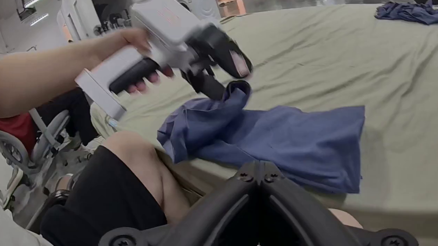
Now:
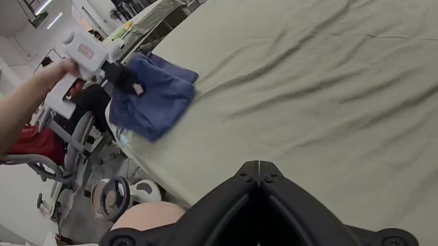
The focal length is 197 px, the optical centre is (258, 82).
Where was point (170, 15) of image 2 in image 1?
hidden
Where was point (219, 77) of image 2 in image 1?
hidden
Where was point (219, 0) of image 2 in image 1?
hidden
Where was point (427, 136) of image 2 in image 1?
[321, 112]
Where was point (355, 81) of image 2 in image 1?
[283, 86]
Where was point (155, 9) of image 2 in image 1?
hidden
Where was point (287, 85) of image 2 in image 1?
hidden
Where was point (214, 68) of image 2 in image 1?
hidden
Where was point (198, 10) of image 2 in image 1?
hidden
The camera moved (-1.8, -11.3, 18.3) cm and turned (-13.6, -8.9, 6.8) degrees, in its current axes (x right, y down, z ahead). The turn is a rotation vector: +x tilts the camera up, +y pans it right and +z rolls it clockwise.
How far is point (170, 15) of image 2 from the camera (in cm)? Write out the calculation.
In image 1: hidden, so can't triangulate
Estimated depth ≈ 173.4 cm
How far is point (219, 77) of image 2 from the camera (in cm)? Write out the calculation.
In image 1: hidden, so can't triangulate
Estimated depth ≈ 44.2 cm
